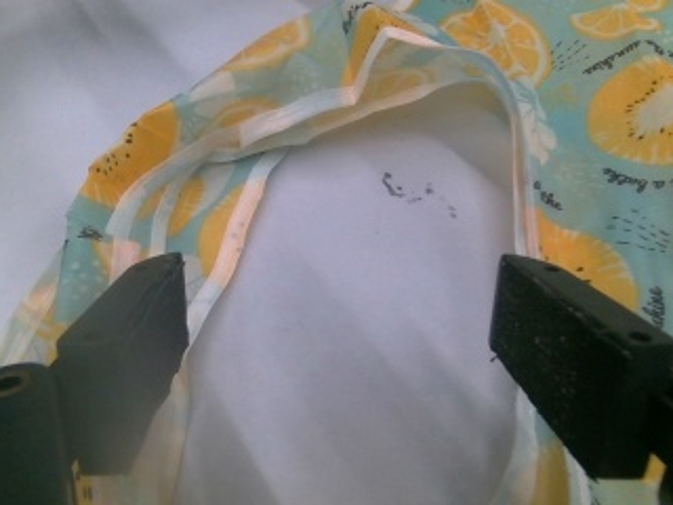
Less than 0.08 m between the lens and the handle at x=240, y=224? no
How far away does the surface at x=238, y=333 sit from the point where this was shot (m)? around 0.141 m
Which is the more distant of the surface at x=179, y=156 and the surface at x=80, y=358? the surface at x=179, y=156
